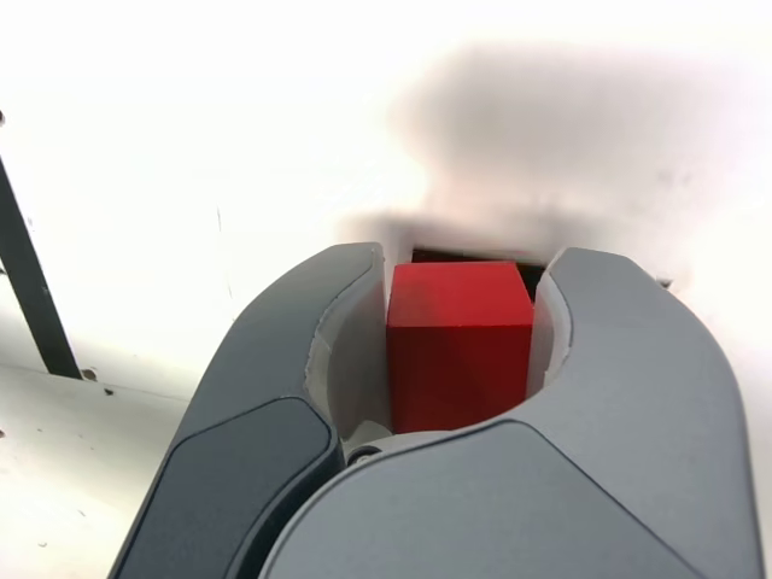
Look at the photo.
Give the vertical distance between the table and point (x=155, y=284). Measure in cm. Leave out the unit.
0.0
